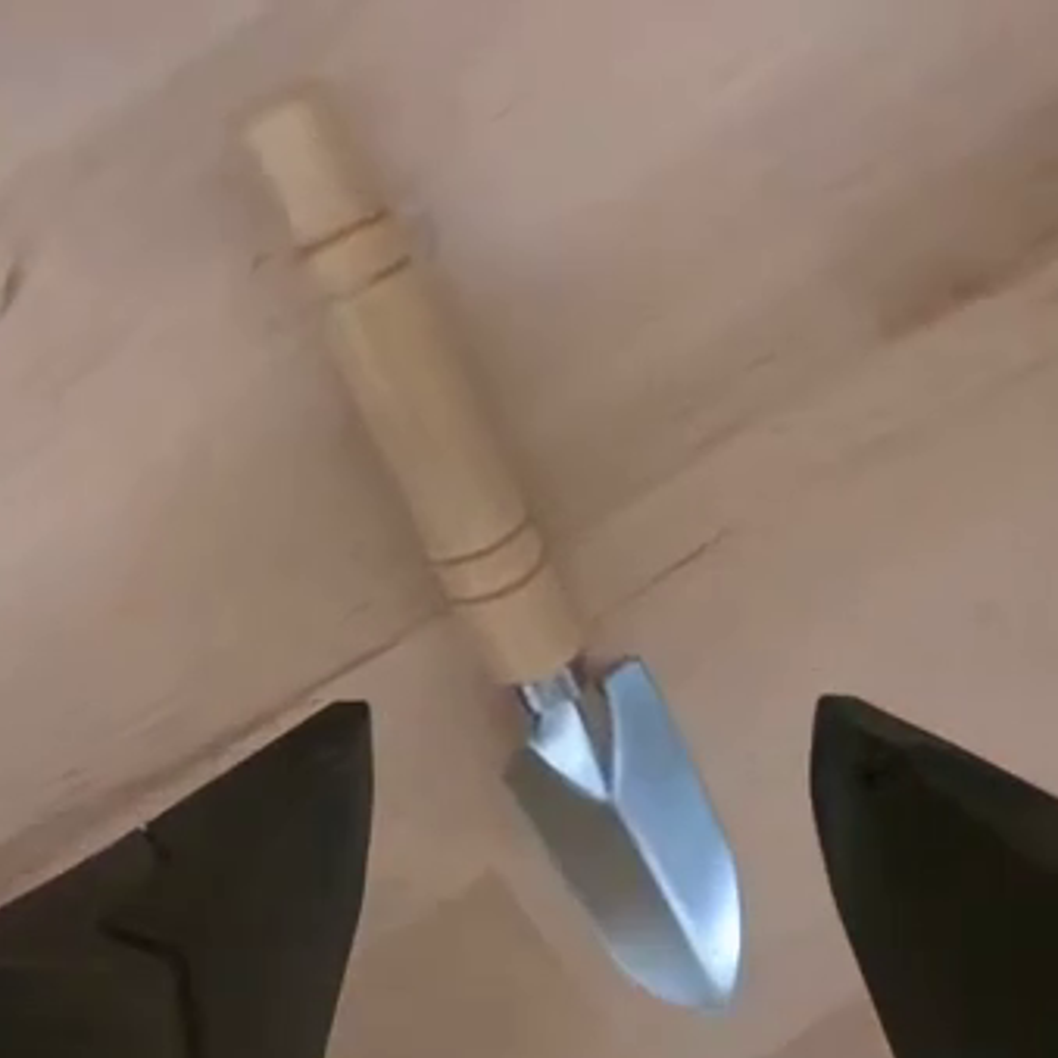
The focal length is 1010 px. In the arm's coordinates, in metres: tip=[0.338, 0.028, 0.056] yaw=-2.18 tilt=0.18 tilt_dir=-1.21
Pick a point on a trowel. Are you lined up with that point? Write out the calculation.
Trowel: pixel (607, 778)
Going straight down, the gripper lands at: (532, 609)
Offset right in the image: about 0.014 m
Offset up in the image: about -0.033 m
Image right, in the arm's axes = (cos(yaw), sin(yaw)) = (cos(-2.18), sin(-2.18)) = (-0.572, -0.820)
Image up, in the arm's axes = (-sin(yaw), cos(yaw)) = (0.820, -0.572)
Move = offset right * image right + offset up * image up = 0.014 * (-0.572, -0.820) + (-0.033) * (0.820, -0.572) = (-0.035, 0.007) m
Target = tip + move = (0.338, 0.028) + (-0.035, 0.007) = (0.303, 0.035) m
Distance to move = sqrt((-0.035)^2 + 0.007^2) = 0.036 m
Lined up (within 0.02 m)? 0.036 >= 0.02, so no
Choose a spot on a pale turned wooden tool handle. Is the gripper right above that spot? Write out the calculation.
Pale turned wooden tool handle: pixel (397, 347)
Going straight down, the gripper lands at: (532, 609)
Offset right in the image: about -0.021 m
Offset up in the image: about 0.041 m
Image right, in the arm's axes = (cos(yaw), sin(yaw)) = (cos(-2.18), sin(-2.18)) = (-0.572, -0.820)
Image up, in the arm's axes = (-sin(yaw), cos(yaw)) = (0.820, -0.572)
Move = offset right * image right + offset up * image up = -0.021 * (-0.572, -0.820) + 0.041 * (0.820, -0.572) = (0.046, -0.006) m
Target = tip + move = (0.338, 0.028) + (0.046, -0.006) = (0.384, 0.022) m
Distance to move = sqrt(0.046^2 + (-0.006)^2) = 0.046 m
Lined up (within 0.02 m)? 0.046 >= 0.02, so no
